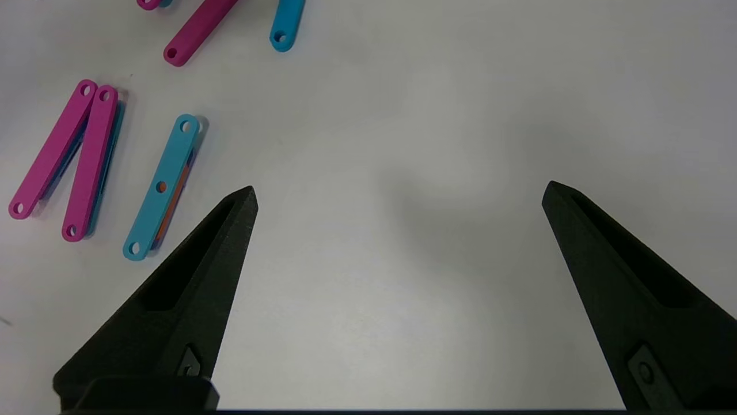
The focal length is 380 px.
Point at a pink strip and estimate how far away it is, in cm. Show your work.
Position in the image: (95, 140)
Edges: (72, 242), (109, 85)
Span in pixels = √((109 - 72)² + (242 - 85)²) = 161 px
Physical span ≈ 12.9 cm
Depth = focal length × physical span / span in pixels = 380 × 12.9 / 161 = 30.4 cm
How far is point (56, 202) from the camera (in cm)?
31.4
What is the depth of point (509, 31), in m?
0.26
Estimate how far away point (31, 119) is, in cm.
32.8
